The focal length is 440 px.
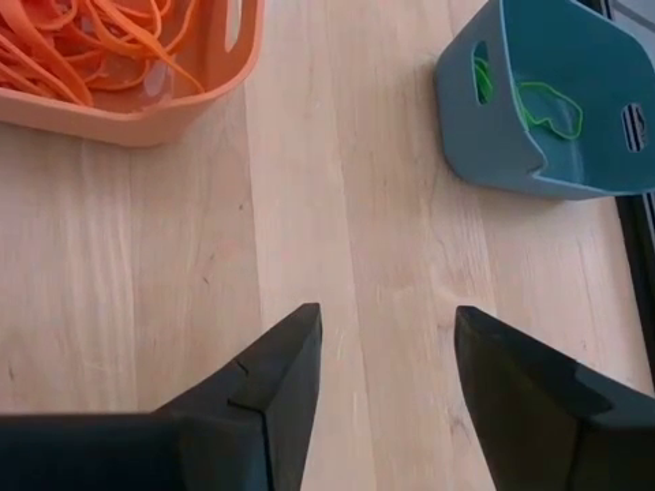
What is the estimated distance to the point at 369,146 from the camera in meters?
0.23

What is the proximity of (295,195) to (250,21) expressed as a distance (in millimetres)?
78

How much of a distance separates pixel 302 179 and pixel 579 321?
0.21 m

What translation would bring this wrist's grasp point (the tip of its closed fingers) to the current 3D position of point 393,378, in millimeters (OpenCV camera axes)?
(15, 43, 99)

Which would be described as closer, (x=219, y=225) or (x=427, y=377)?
(x=219, y=225)

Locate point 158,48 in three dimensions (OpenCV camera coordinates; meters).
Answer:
(-0.056, -0.066, 0.150)

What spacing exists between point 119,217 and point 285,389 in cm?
12.4

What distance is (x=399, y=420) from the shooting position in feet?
0.67

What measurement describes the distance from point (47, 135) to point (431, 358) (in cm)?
18.8

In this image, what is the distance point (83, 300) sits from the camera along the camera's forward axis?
15.4 cm

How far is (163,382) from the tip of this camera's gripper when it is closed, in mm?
96

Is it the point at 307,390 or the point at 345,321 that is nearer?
the point at 307,390

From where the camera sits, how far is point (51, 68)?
14.3 cm

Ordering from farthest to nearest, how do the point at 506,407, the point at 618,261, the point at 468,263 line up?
1. the point at 618,261
2. the point at 468,263
3. the point at 506,407

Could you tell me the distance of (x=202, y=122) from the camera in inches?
7.37

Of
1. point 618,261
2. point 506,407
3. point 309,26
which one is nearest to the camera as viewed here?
point 506,407

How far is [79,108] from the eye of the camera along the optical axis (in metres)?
0.13

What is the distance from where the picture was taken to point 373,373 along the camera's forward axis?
0.664ft

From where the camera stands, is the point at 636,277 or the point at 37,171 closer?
the point at 37,171

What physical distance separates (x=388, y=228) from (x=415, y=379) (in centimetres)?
7.5

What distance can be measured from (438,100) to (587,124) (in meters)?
0.14

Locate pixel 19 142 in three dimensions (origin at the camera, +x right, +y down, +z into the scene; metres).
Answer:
(-0.104, -0.035, 0.155)

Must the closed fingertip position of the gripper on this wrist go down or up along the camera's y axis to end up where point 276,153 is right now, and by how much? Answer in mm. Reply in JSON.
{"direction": "up", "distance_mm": 60}

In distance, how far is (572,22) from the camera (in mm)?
253

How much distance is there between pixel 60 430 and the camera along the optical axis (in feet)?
0.12

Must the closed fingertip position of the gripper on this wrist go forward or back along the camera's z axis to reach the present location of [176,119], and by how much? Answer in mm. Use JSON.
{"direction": "forward", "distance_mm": 31}

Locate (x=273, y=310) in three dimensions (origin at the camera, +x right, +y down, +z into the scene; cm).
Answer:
(-2.2, 2.7, 18.6)
